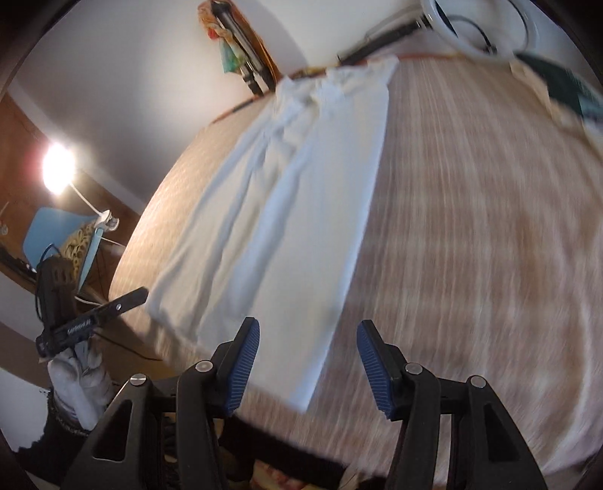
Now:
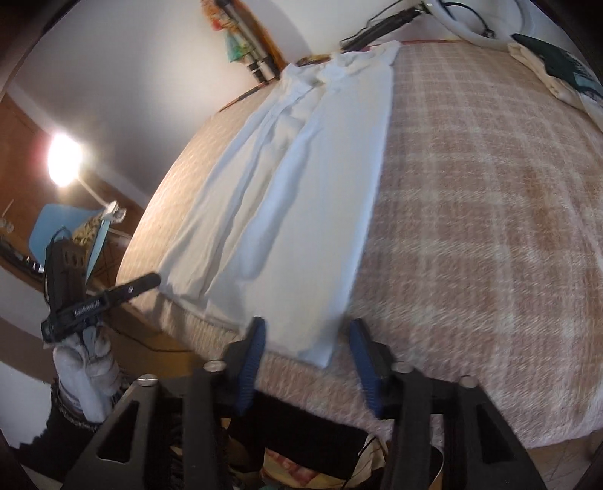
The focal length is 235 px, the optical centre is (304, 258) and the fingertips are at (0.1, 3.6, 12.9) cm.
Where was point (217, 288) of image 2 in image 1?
[207, 324]
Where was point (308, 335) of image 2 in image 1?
[293, 377]
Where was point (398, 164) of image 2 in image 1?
[388, 202]
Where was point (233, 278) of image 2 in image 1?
[222, 315]
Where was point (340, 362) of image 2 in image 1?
[320, 403]
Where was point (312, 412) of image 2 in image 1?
[294, 444]
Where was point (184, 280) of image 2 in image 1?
[176, 308]
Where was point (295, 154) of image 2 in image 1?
[286, 184]
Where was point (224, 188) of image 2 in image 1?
[215, 213]
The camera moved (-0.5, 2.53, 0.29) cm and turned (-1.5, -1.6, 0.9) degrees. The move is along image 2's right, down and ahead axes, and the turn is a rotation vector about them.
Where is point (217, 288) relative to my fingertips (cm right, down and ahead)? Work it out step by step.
In image 1: (207, 324)
Lens distortion: too large to triangulate
Estimated depth: about 17.9 cm
Right of the camera: about -7.1 cm
Down from the camera: about 2.4 cm
Offset = (right, down, depth) - fingertips = (-7.1, 2.4, 17.9) - (0.1, 3.6, 12.9) = (-7.2, -1.2, 5.0) cm
Between the fingers? no
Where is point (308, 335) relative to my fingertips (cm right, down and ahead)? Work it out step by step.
In image 1: (293, 377)
Lens distortion: too large to triangulate
Estimated depth: about 13.2 cm
Right of the camera: about 0.2 cm
Down from the camera: about 4.5 cm
Offset = (right, down, depth) - fingertips = (0.2, 4.5, 13.2) - (0.1, 3.6, 12.9) = (0.1, 0.9, 0.3) cm
Between the fingers? yes
